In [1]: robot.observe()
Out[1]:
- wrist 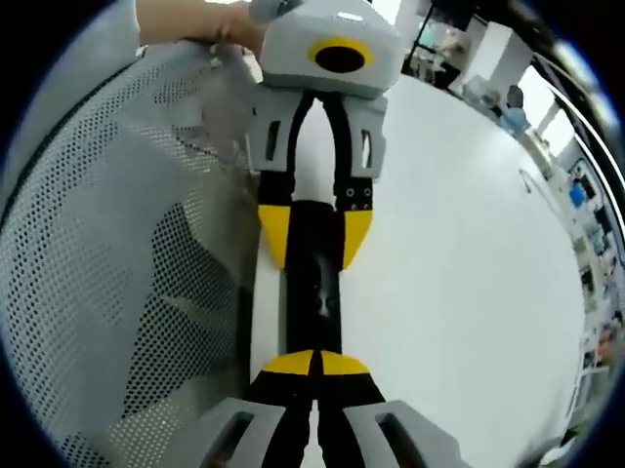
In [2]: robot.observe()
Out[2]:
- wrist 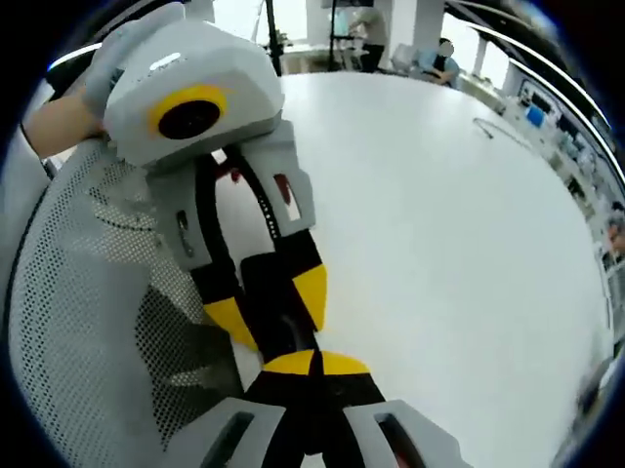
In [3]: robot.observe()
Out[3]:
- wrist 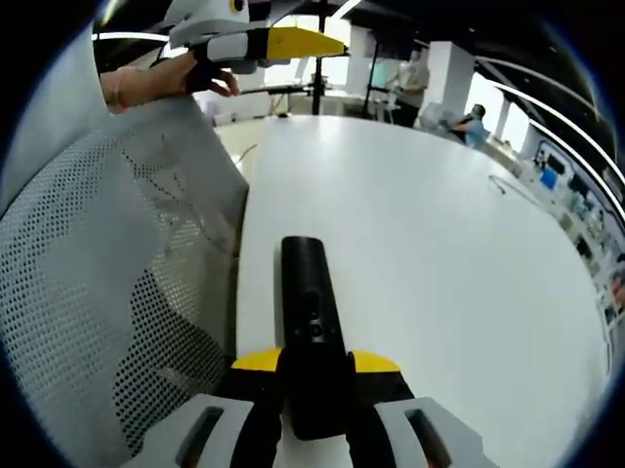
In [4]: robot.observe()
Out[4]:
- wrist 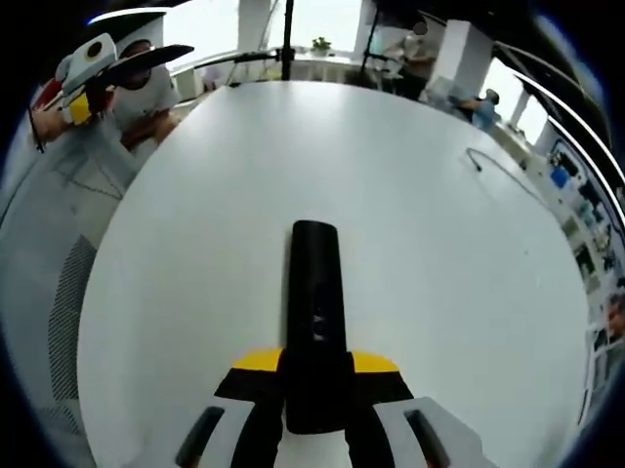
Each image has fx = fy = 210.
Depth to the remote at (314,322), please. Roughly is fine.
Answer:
Approx. 11 cm
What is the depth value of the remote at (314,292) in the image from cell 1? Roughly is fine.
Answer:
Approx. 14 cm
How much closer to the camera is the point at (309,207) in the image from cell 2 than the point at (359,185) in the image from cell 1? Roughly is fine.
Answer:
2 cm
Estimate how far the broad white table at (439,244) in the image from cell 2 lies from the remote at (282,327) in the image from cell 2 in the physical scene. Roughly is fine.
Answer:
Approx. 16 cm
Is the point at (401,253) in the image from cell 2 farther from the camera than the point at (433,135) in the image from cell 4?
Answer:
Nope
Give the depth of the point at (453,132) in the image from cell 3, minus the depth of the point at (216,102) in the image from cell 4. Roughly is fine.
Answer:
129 cm
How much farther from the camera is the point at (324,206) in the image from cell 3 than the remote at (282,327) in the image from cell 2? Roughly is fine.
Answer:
11 cm
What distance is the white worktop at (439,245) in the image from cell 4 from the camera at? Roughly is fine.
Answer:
Approx. 18 cm
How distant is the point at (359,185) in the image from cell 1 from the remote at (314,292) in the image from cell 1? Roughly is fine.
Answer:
Approx. 8 cm
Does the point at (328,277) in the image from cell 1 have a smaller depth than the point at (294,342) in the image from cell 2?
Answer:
Nope
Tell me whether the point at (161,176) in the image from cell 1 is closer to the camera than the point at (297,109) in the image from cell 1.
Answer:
Nope
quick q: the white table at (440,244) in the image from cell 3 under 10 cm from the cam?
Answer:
Nope
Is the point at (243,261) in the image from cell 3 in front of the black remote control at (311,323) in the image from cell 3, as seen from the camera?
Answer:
Nope
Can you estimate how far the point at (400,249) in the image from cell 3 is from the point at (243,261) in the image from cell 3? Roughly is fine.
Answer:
Approx. 15 cm
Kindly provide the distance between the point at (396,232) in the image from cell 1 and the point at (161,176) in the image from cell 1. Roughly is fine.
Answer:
Approx. 23 cm
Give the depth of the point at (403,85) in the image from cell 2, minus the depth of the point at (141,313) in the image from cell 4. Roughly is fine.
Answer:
35 cm
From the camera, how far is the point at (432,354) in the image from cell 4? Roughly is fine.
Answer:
Approx. 12 cm
